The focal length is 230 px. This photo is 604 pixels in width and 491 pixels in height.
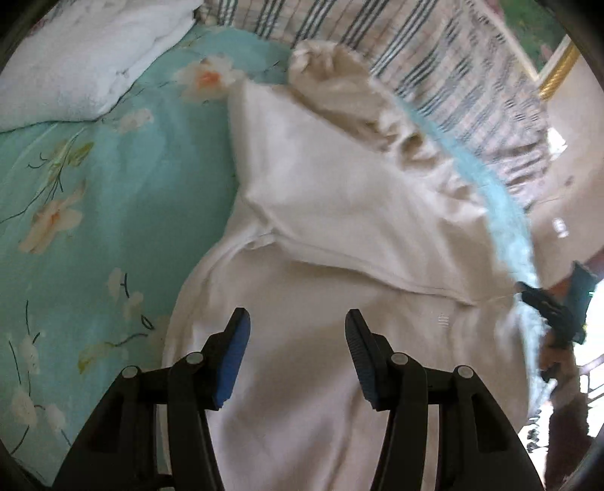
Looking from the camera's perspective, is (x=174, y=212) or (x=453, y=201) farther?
(x=453, y=201)

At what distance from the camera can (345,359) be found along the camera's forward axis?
152 mm

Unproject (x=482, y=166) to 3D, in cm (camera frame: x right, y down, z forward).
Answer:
(54.2, -25.2, 49.1)

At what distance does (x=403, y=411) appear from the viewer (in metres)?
0.049

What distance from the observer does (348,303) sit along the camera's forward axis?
0.179 metres

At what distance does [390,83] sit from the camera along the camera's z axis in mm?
368

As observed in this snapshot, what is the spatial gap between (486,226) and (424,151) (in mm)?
260

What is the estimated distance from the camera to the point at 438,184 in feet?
1.290

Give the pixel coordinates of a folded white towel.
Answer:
(83,57)

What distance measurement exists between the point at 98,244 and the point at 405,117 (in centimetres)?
37.7

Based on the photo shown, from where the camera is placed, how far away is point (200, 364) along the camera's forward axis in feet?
0.225

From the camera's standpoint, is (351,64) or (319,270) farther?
(351,64)

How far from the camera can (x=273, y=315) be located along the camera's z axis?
150 millimetres

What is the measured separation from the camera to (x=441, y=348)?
0.202 metres

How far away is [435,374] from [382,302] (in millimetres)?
132

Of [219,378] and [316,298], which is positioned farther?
[316,298]

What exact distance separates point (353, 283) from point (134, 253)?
0.573ft

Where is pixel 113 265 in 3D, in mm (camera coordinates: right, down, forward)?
(-134, 9, 131)
